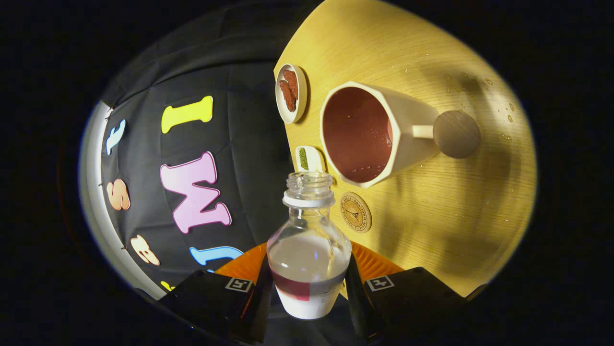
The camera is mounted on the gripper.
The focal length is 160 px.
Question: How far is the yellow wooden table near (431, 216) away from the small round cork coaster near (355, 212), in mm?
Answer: ~172 millimeters

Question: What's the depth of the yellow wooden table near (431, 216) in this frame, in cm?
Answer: ~14.3 centimeters

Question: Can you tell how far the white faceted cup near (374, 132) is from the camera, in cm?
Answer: ~15.1 centimeters

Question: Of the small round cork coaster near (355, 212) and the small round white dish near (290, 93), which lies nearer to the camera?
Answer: The small round cork coaster

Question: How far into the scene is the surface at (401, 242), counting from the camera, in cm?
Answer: ~20.0 centimeters

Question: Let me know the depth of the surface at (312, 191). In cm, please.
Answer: ~9.6 centimeters

